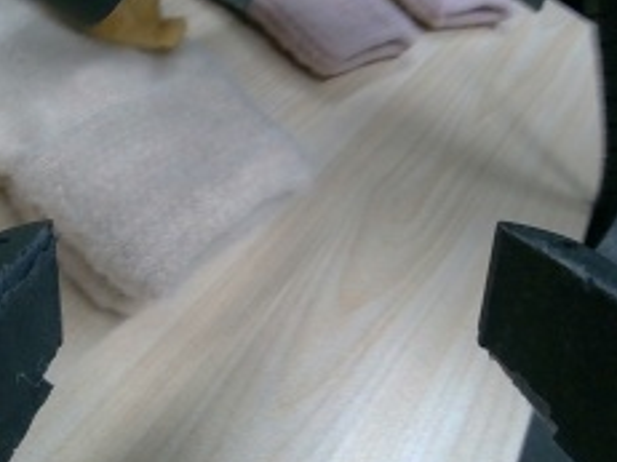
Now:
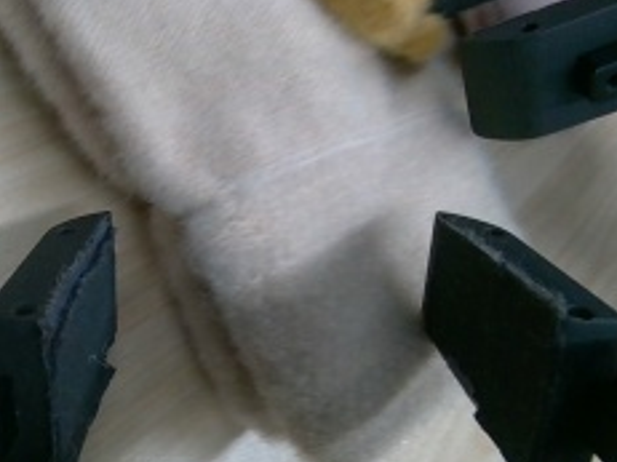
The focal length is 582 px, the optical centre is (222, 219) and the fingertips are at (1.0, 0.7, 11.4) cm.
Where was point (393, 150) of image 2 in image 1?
[155, 98]
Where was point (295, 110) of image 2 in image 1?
[69, 91]
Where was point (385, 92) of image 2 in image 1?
[148, 70]
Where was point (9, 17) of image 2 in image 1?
out of view
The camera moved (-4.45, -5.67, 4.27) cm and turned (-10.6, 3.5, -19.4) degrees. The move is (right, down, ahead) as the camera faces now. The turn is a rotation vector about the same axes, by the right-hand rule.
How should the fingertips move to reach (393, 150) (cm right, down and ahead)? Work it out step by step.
Match in image 1: (155, 98)
Lens distortion: small
Without the rotation = (155, 98) rotated by (10.6, -3.5, 19.4) degrees = (180, -43)
Disparity in x = 180 − 393 = -213 px
Pixels from centre = 180 − 222 = -42 px
Depth = (focal length × move right − pixels from centre × move ahead) / disparity = (582 × (-4.45) − (-42) × 4.27) / (-213) = (-2589.9 − (-179.34)) / (-213) = -2410.56 / (-213) = 11.3 cm
Right of the camera = (x − centre x) × depth / focal length = (393 − 222) × 11.3 / 582 = 3.3 cm
Down from the camera = (y − centre y) × depth / focal length = (150 − 219) × 11.3 / 582 = -1.3 cm
Offset = (right, down, depth) − fingertips = (3.3, -1.3, 11.3) − (1.0, 0.7, 11.4) = (2.3, -2.0, -0.1) cm
Between the fingers? no
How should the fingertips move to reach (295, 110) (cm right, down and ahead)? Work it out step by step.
Match in image 1: (69, 91)
Lens distortion: small
Without the rotation = (69, 91) rotated by (10.6, -3.5, 19.4) degrees = (94, -84)
Disparity in x = 94 − 295 = -201 px
Pixels from centre = 94 − 222 = -128 px
Depth = (focal length × move right − pixels from centre × move ahead) / disparity = (582 × (-4.45) − (-128) × 4.27) / (-201) = (-2589.9 − (-546.56)) / (-201) = -2043.34 / (-201) = 10.2 cm
Right of the camera = (x − centre x) × depth / focal length = (295 − 222) × 10.2 / 582 = 1.3 cm
Down from the camera = (y − centre y) × depth / focal length = (110 − 219) × 10.2 / 582 = -1.9 cm
Offset = (right, down, depth) − fingertips = (1.3, -1.9, 10.2) − (1.0, 0.7, 11.4) = (0.3, -2.6, -1.2) cm
Between the fingers? no
